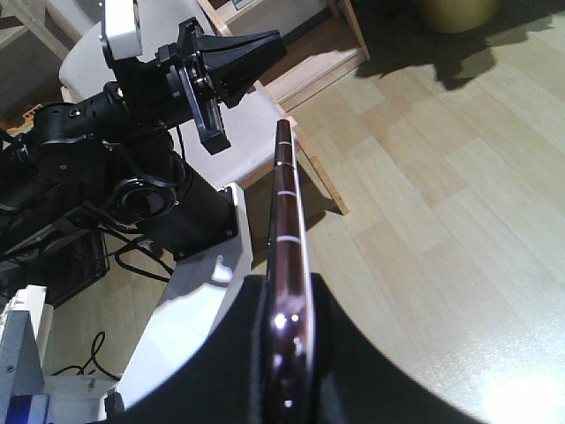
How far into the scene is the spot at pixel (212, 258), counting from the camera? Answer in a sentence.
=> That's 0.55 m.
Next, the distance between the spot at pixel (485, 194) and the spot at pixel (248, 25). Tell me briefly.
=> 1.27 m or so.
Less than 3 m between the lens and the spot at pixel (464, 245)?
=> Yes.
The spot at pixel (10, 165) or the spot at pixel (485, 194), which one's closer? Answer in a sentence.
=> The spot at pixel (10, 165) is closer to the camera.
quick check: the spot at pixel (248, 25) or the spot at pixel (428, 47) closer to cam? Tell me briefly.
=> Should be the spot at pixel (428, 47).
